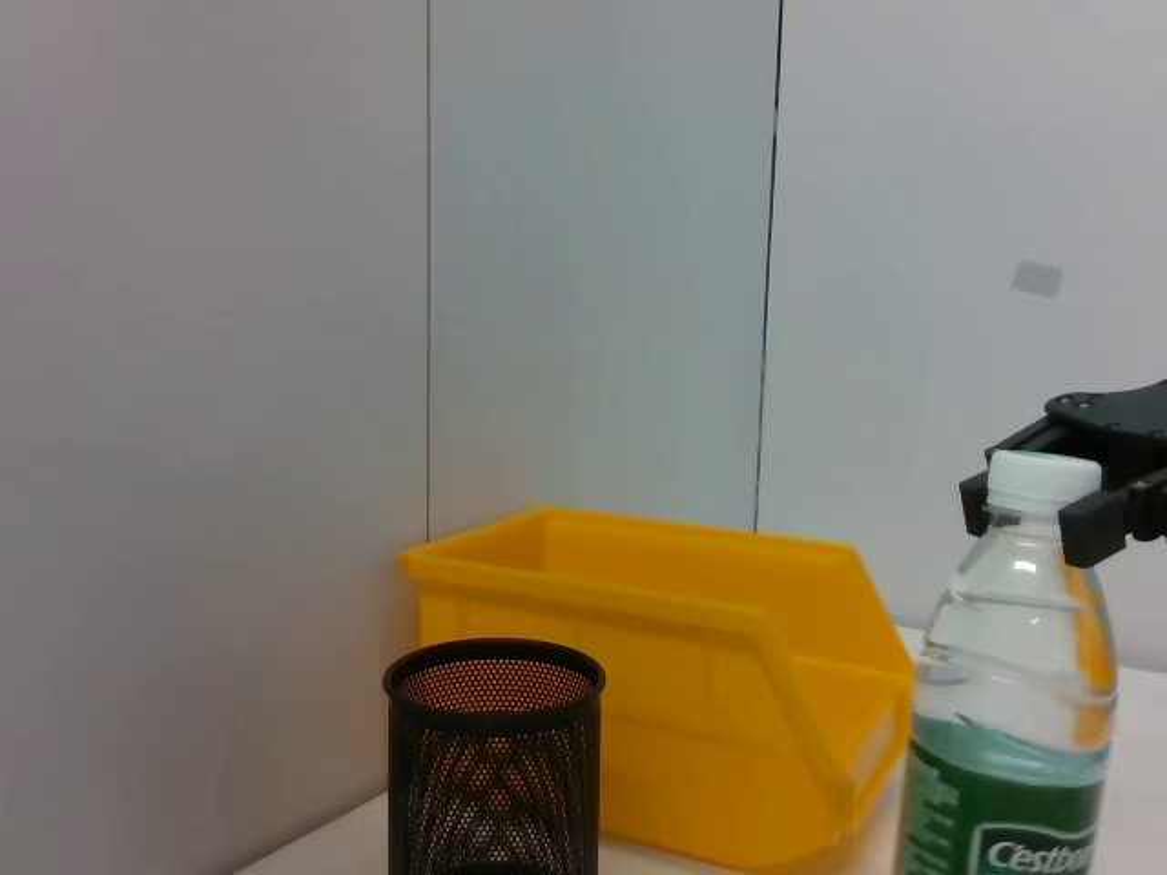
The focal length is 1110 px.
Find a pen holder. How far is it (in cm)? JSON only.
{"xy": [493, 757], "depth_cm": 38.1}
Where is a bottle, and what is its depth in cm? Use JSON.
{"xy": [1012, 731], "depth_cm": 34.2}
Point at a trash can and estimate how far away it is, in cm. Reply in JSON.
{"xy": [695, 731], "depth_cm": 47.2}
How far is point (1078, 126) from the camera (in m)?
0.759
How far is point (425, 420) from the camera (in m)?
0.558
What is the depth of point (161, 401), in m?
0.425
